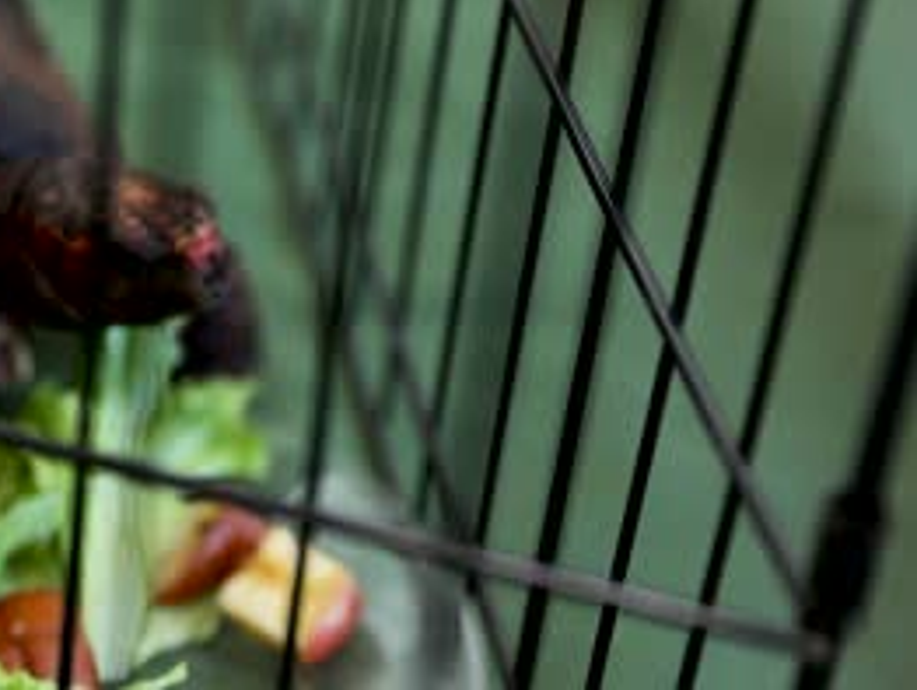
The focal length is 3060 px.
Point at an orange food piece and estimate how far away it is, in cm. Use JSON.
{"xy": [274, 597], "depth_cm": 62.8}
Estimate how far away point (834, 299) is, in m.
0.79
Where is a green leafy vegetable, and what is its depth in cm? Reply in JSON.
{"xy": [145, 509], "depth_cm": 62.4}
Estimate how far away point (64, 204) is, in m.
0.64
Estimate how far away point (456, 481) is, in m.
0.67
